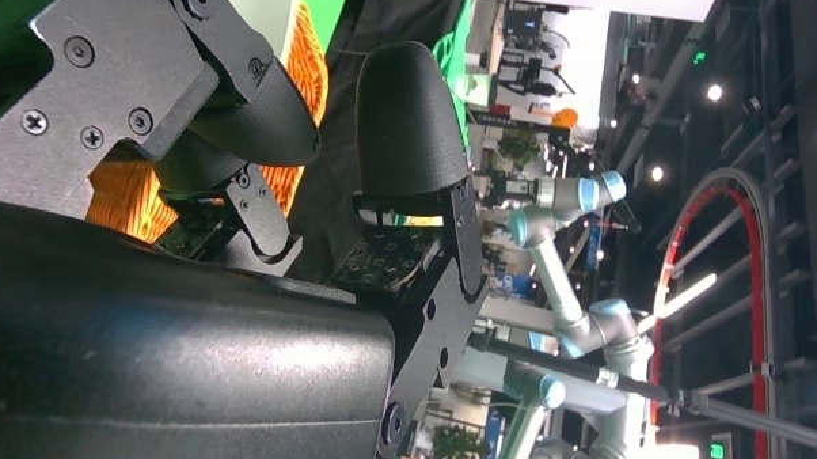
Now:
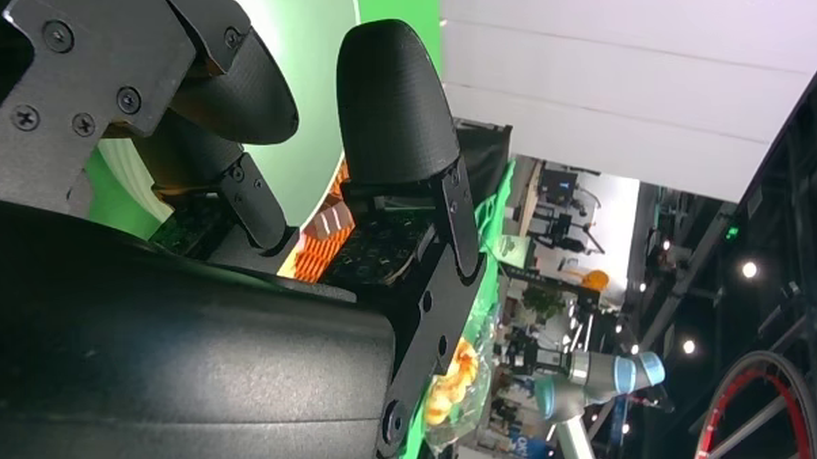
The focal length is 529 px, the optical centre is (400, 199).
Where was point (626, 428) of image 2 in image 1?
[600, 254]
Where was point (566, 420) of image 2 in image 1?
[539, 244]
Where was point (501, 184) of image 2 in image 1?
[458, 20]
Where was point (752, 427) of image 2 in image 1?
[712, 237]
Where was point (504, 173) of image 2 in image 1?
[460, 8]
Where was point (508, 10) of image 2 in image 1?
out of view
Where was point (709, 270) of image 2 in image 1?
[676, 98]
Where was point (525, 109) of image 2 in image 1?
out of view
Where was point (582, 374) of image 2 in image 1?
[549, 198]
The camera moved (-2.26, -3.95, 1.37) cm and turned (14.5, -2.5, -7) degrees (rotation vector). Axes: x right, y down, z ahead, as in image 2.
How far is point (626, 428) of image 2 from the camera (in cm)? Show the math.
Same point in image 1: (600, 254)
Lens distortion: small
Corrected for the turn = (600, 254) rotated by (-14.5, 2.5, 7) degrees = (624, 427)
Shift in x = 624 - 626 = -2 px, too small to triangulate
Depth: about 593.2 cm
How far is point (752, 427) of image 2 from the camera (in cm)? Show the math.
Same point in image 1: (712, 237)
Lens distortion: small
Corrected for the turn = (712, 237) rotated by (-14.5, 2.5, 7) degrees = (749, 424)
Shift in x = 749 - 752 = -3 px, too small to triangulate
Depth: about 455.6 cm
